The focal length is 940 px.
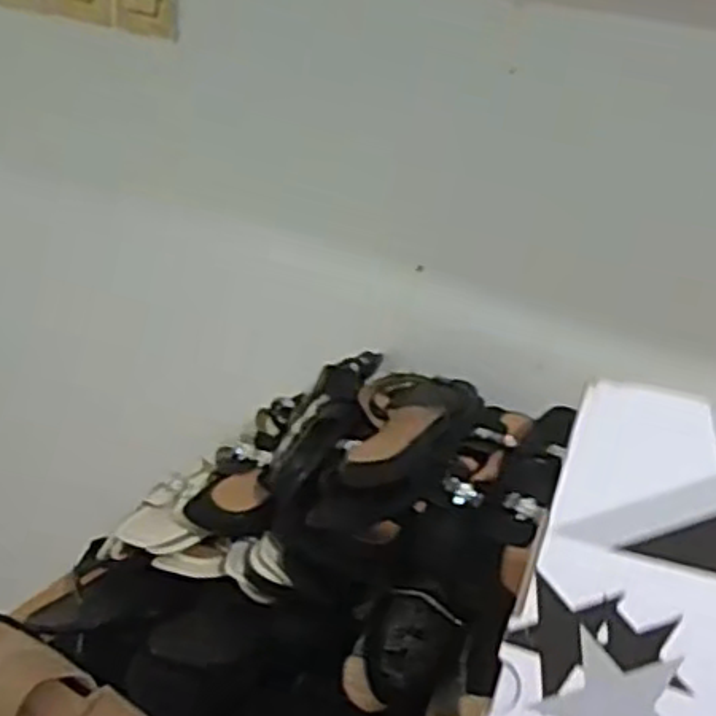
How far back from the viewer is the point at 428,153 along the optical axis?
0.91m

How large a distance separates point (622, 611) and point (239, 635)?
24.25 inches

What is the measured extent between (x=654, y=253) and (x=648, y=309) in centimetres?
5.0

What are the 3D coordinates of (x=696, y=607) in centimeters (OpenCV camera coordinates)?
(12.0, 8.9, 32.2)

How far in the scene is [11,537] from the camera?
1657 millimetres

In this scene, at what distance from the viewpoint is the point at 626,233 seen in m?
0.84

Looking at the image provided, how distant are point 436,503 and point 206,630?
264 mm

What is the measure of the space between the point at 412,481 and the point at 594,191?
0.32 metres

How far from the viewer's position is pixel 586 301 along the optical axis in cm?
86.2

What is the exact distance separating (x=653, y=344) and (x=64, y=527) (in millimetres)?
1183

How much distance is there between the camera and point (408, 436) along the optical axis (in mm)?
766

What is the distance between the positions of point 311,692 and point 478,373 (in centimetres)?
35.1

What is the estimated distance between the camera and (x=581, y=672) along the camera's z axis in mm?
312

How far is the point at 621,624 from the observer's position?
1.053ft

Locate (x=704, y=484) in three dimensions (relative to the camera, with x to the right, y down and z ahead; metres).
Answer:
(0.133, 0.049, 0.351)

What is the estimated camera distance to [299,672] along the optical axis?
2.871 feet

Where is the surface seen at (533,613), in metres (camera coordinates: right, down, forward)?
(0.064, 0.093, 0.329)

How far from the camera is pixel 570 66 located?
0.81 meters
